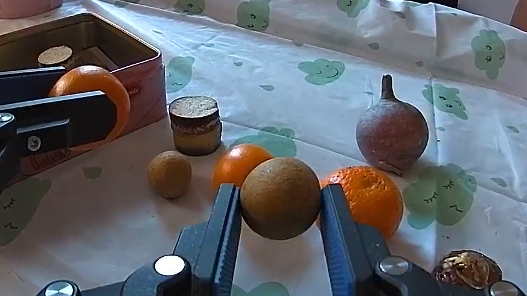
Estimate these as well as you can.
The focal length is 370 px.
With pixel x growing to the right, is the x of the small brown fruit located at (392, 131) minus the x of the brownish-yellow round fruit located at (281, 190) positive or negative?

positive

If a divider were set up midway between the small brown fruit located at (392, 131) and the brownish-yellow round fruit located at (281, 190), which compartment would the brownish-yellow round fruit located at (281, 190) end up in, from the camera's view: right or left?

left

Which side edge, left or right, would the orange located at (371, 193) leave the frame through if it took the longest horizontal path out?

left

